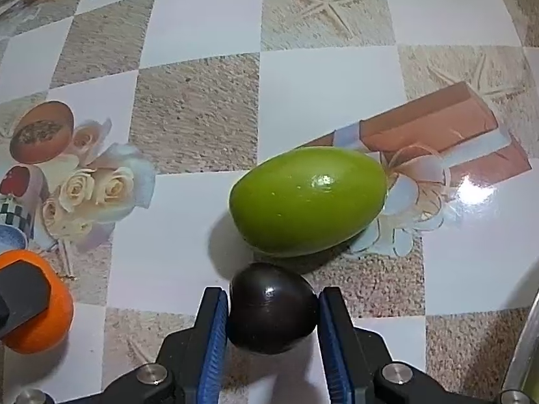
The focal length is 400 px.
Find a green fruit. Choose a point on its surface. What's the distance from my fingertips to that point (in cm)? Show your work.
Where the fingertips would meet: pixel (271, 307), depth ≈ 12.9 cm
Green fruit: pixel (303, 200), depth ≈ 12.7 cm
Forward = object depth - fingertip depth = 12.7 - 12.9 = -0.2 cm
Right of the fingertips ≈ 1.0 cm
Down from the fingertips ≈ -3.6 cm
Straight-line distance = √(forward² + right² + down²) = √((-0.2)² + 1.0² + (-3.6)²) = 3.7 cm
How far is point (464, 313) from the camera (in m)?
0.134
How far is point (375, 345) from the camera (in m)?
0.094
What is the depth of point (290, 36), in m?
0.188
